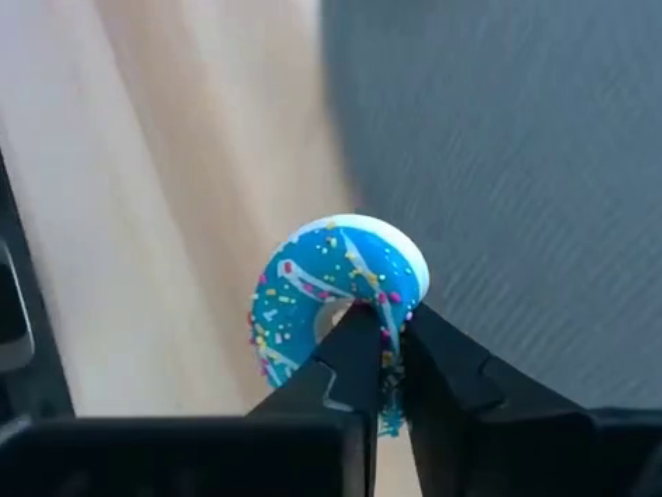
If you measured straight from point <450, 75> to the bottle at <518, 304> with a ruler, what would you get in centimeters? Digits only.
not in this picture

Locate a teal donut and estimate the distance from the camera (centimeters).
<335, 298>, 10.0 cm

